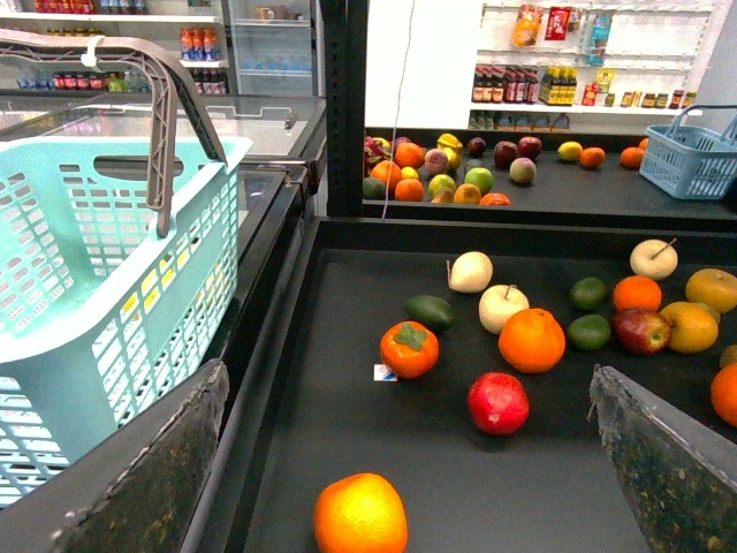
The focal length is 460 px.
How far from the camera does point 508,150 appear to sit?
157.1 cm

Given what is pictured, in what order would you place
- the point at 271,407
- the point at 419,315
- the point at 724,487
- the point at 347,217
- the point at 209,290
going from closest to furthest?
the point at 724,487 < the point at 209,290 < the point at 271,407 < the point at 419,315 < the point at 347,217

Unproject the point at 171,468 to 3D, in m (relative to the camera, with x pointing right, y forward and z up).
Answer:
(-0.033, 0.075, -0.031)

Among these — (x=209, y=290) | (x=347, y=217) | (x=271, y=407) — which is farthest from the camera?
(x=347, y=217)

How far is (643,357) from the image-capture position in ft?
2.45

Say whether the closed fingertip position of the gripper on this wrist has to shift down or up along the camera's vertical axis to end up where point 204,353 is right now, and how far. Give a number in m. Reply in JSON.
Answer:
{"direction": "down", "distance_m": 0.053}

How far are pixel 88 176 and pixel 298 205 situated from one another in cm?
43.0

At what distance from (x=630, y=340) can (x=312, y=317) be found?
0.53 metres

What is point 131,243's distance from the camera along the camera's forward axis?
57.1 cm

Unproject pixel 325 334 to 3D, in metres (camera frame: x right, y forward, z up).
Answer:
(-0.071, 0.778, -0.091)

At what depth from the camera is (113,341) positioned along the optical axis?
0.28 meters

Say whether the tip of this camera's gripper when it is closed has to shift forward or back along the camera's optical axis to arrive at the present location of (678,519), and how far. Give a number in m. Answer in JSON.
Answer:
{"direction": "back", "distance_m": 0.026}

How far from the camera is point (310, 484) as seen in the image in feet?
1.76

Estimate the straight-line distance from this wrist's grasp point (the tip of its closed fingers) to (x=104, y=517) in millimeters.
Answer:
61

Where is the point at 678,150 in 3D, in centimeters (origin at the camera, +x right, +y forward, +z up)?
(92.7, 135.4, 38.8)

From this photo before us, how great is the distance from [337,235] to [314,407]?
18.55 inches

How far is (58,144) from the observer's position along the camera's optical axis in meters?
0.52

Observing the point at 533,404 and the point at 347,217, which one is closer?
the point at 533,404

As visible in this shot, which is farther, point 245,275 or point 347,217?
point 347,217

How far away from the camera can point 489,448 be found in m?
0.58

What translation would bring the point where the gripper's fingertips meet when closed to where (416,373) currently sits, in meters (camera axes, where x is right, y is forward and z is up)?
(0.062, 0.570, -0.115)

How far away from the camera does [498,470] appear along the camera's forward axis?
0.56 meters

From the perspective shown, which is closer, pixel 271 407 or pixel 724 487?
pixel 724 487

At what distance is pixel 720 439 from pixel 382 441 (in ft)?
1.79

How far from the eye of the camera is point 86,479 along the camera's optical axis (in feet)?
0.22

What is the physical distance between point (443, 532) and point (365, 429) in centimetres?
16.2

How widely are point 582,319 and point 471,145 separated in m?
1.08
